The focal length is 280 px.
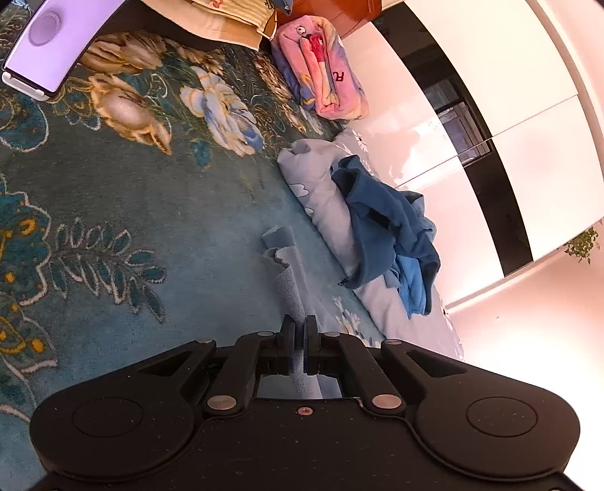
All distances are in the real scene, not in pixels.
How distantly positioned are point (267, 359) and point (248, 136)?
424mm

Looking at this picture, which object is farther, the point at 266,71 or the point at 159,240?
the point at 266,71

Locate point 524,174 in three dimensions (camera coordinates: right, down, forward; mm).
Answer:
(1481, -521, 1441)

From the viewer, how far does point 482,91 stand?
131.5cm

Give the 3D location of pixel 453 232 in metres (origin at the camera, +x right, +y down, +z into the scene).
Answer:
(1.012, -0.124, 1.758)

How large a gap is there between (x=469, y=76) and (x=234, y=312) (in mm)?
1900

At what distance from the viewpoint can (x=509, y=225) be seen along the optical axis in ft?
5.304

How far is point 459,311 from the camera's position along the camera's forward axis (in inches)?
130.13

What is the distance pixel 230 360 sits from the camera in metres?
0.080

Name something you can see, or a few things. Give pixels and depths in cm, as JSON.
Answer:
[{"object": "blue clothes", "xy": [385, 223], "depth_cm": 50.0}, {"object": "carpet", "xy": [150, 212], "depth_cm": 20.9}, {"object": "quilt", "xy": [321, 196], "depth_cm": 45.1}]

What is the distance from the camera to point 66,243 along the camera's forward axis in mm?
131

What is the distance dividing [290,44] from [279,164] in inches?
24.74

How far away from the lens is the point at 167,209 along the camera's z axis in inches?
8.98

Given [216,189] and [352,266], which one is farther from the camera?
[352,266]

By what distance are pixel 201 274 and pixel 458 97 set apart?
183.3 centimetres

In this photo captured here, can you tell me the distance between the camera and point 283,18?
70.1 cm

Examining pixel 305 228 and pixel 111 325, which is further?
pixel 305 228

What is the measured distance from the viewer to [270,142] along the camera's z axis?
0.502 metres
